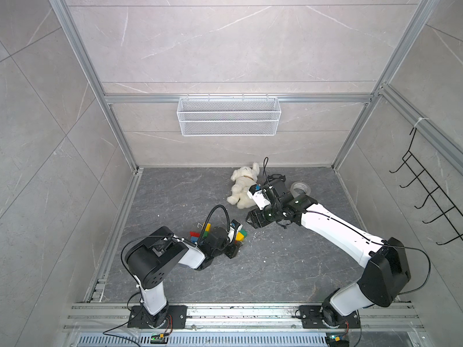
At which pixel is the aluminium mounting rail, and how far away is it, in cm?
(374, 317), 76.3 cm
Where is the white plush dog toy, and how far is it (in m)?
(243, 176), 1.072 m
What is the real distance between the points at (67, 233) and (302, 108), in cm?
110.3
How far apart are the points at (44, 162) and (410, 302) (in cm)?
135.8
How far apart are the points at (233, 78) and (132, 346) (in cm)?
106.1
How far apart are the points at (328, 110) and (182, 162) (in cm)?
81.8
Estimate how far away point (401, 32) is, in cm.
76.3
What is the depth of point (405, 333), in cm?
73.4
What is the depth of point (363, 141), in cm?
105.2
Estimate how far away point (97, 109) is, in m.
0.93
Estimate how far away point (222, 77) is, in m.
0.88
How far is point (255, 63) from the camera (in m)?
0.84
